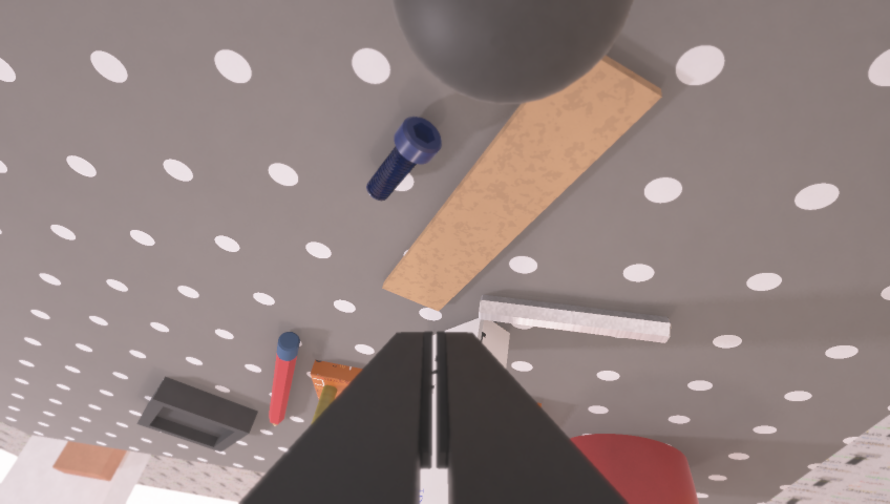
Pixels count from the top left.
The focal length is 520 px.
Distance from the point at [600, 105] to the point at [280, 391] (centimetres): 25.1 centimetres
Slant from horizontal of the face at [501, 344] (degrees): 90 degrees
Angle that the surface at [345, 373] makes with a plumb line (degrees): 0 degrees
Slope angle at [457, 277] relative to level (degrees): 0 degrees
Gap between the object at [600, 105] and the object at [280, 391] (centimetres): 7.5 centimetres
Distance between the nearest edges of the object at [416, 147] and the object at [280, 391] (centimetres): 12.8 centimetres
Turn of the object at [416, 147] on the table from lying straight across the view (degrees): 58 degrees
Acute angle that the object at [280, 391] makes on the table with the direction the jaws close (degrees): 73 degrees
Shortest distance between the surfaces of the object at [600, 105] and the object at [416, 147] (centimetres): 1.3 centimetres
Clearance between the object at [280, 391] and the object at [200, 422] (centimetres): 1.3 centimetres
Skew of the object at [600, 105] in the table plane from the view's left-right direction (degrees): 64 degrees
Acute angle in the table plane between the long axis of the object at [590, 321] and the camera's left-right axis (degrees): 2 degrees
